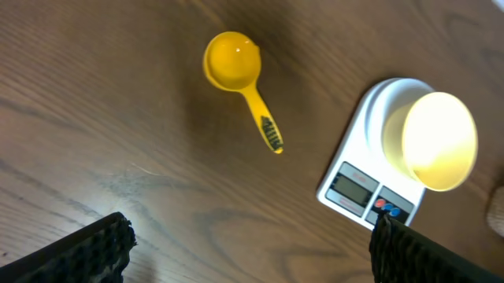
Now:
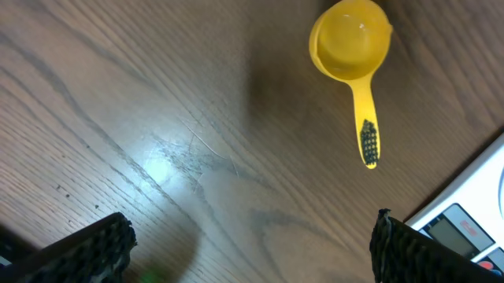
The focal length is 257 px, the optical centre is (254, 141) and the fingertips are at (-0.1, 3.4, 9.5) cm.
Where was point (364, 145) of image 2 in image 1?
[267, 135]
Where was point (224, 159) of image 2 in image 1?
[159, 176]
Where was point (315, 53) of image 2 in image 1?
[208, 74]
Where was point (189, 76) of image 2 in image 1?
[111, 114]
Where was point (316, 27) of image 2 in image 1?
[204, 56]
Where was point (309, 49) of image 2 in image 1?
[204, 73]
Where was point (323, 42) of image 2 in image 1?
[213, 66]
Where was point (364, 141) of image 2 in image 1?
[266, 133]
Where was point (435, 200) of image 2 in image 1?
[331, 164]
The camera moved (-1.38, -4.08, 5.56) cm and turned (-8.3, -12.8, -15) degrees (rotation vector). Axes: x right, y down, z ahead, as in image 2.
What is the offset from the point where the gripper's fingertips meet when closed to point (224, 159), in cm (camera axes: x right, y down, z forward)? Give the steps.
In image 1: (159, 176)
Lens distortion: small
With the camera's turn undone = (159, 176) rotated by (8.3, 12.8, 15) degrees = (219, 121)
Shift in y = 121 - 159 = -38 px
Pixels from centre = 121 - 141 = -20 px
Depth = (focal length * move down - pixels from centre * move ahead) / shift = (257 * (-4.08) - (-20) * 5.56) / (-38) = (-1048.56 - (-111.2)) / (-38) = -937.36 / (-38) = 24.7 cm
Right of the camera = (x - centre x) * depth / focal length = (224 - 254) * 24.7 / 257 = -2.9 cm
Down from the camera = (y - centre y) * depth / focal length = (159 - 141) * 24.7 / 257 = 1.7 cm
From the fingertips = (right, down, depth) - fingertips = (-2.9, 1.7, 24.7) - (-0.1, 3.4, 9.5) = (-2.8, -1.7, 15.2) cm
Between the fingers? no
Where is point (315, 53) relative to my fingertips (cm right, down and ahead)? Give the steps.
In image 1: (208, 74)
Lens distortion: small
With the camera's turn undone = (208, 74) rotated by (8.3, 12.8, 15) degrees = (289, 31)
Shift in x = 289 - 315 = -26 px
Pixels from centre = 289 - 254 = 35 px
Depth = (focal length * move right - pixels from centre * move ahead) / shift = (257 * (-1.38) - 35 * 5.56) / (-26) = (-354.66 - 194.6) / (-26) = -549.26 / (-26) = 21.1 cm
Right of the camera = (x - centre x) * depth / focal length = (315 - 254) * 21.1 / 257 = 5.0 cm
Down from the camera = (y - centre y) * depth / focal length = (53 - 141) * 21.1 / 257 = -7.2 cm
From the fingertips = (right, down, depth) - fingertips = (5.0, -7.2, 21.1) - (-0.1, 3.4, 9.5) = (5.1, -10.6, 11.6) cm
Between the fingers? no
